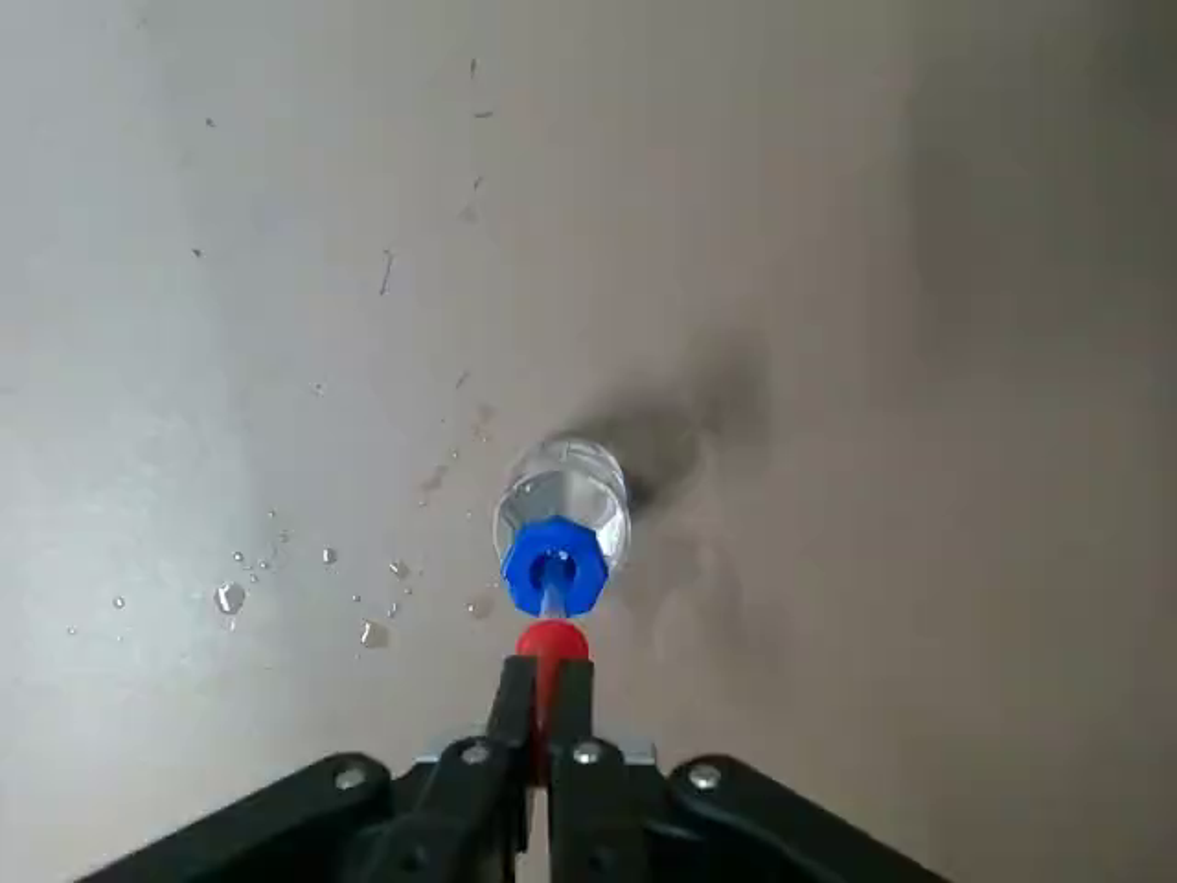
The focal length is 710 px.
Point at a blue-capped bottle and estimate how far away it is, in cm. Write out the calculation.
Position in the image: (561, 514)
Endpoints: (493, 526), (629, 526)
Span in the image = 629 − 493 = 136 px
Physical span ≈ 5.4 cm
Depth = focal length × physical span ÷ span in the image = 710 × 5.4 ÷ 136 = 28.2 cm
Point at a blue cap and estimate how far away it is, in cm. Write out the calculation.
Position in the image: (554, 556)
Endpoints: (502, 566), (605, 566)
Span in the image = 605 − 502 = 103 px
Physical span ≈ 3.5 cm
Depth = focal length × physical span ÷ span in the image = 710 × 3.5 ÷ 103 = 24.1 cm
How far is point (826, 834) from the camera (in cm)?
8.9
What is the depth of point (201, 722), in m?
0.369
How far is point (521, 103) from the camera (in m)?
0.308
